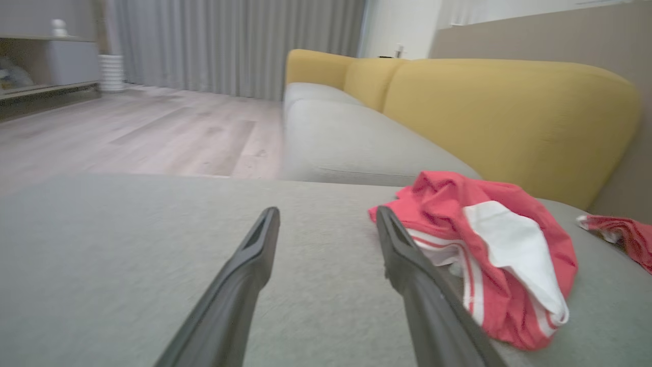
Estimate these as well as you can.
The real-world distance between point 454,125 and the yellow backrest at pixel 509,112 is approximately 23.0cm.
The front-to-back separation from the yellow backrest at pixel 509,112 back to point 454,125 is 22.3cm.
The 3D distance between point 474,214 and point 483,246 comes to 3.5cm.
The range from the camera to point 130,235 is 24.2cm.
